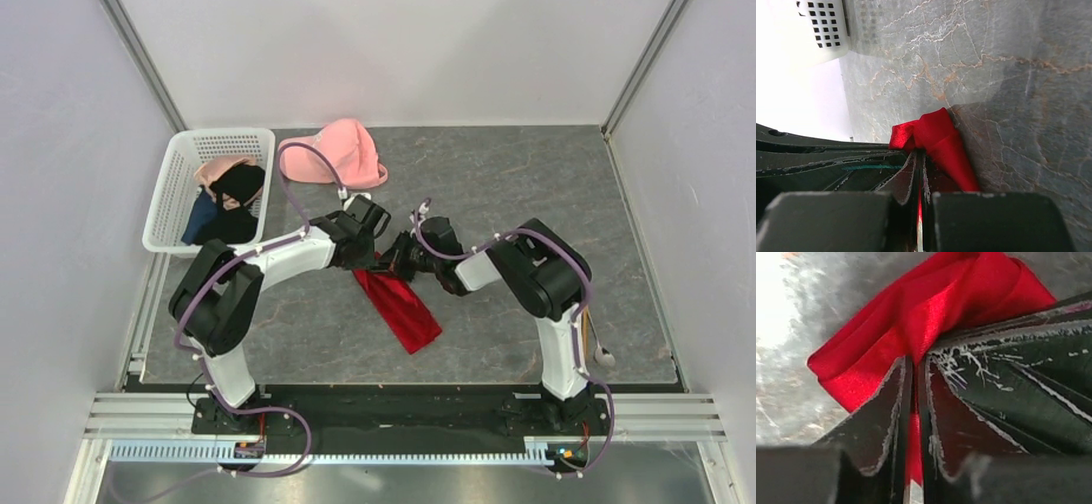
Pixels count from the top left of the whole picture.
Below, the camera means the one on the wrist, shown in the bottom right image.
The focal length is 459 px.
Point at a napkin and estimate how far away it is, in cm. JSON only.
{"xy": [927, 311], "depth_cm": 13.9}
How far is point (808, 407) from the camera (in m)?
0.176
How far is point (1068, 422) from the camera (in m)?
0.135
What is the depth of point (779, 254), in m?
0.155
